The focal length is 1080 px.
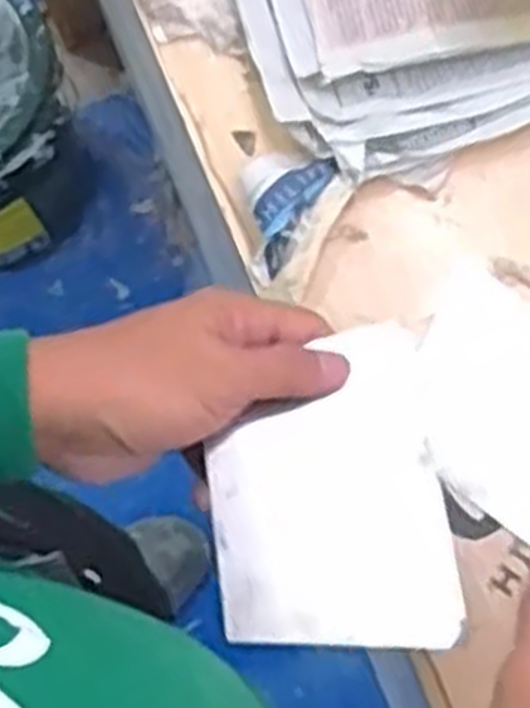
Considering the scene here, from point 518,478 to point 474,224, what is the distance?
0.446 ft

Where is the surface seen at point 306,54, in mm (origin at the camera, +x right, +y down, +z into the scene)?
(22, -160, 567)

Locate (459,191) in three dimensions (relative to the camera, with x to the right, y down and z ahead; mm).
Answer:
(104, -87, 568)

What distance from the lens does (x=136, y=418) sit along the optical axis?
440mm

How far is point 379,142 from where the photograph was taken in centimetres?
56.0

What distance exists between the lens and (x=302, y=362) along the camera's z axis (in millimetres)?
476

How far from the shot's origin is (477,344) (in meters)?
0.551

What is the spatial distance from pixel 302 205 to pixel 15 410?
0.193 meters

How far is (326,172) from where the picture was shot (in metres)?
0.558

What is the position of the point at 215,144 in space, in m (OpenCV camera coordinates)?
(-0.026, -0.113, 0.579)

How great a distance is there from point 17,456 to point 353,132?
0.242 m

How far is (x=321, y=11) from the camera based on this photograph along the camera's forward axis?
0.572m

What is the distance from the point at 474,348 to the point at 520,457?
0.060 meters

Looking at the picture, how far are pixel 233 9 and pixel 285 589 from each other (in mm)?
321

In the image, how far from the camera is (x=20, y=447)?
0.441 m

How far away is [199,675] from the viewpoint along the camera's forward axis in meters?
0.364

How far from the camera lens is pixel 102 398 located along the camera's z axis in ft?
1.424
